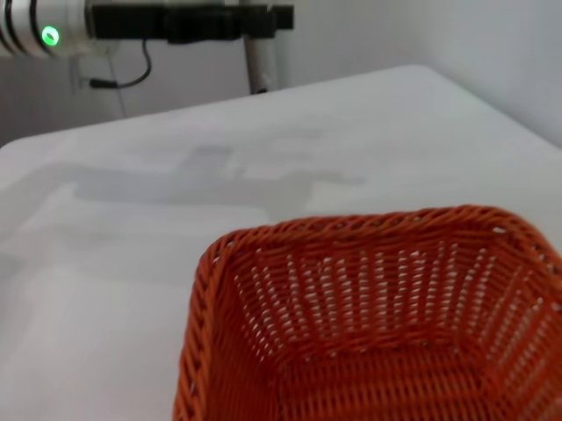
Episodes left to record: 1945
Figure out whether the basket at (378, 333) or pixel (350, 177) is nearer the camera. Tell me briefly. The basket at (378, 333) is the nearer one.
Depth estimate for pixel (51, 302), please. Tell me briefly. 497 mm, roughly.
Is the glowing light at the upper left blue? No, the glowing light at the upper left is green.
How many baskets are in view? One basket.
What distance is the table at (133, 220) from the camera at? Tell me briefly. I'd estimate 595 mm.
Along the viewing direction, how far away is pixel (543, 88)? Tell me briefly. It's 617 mm away.
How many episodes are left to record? There are 1945 episodes left to record.
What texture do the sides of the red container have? The sides have a woven, wicker-like texture with small gaps.
